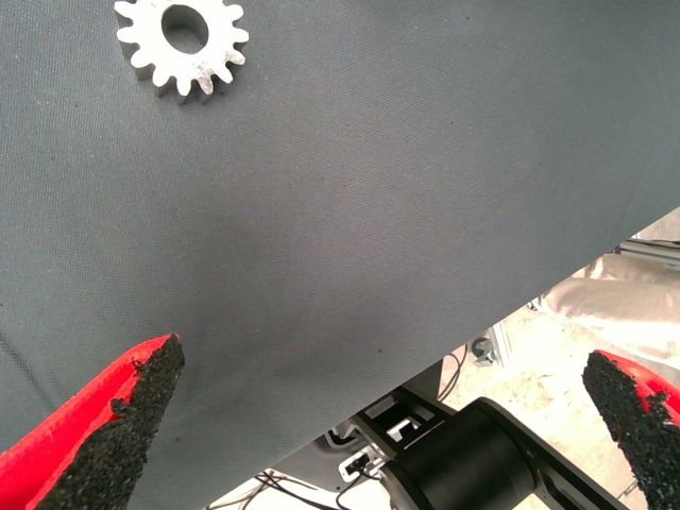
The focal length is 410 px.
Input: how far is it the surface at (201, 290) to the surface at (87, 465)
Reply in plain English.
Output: Going straight from the surface at (201, 290) to the surface at (87, 465) covers 0.121 m.
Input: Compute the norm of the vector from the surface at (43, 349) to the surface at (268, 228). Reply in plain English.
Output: The segment joining the surface at (43, 349) and the surface at (268, 228) has a length of 0.101 m.
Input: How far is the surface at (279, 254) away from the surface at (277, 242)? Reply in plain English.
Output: From the surface at (279, 254) to the surface at (277, 242) it is 0.006 m.
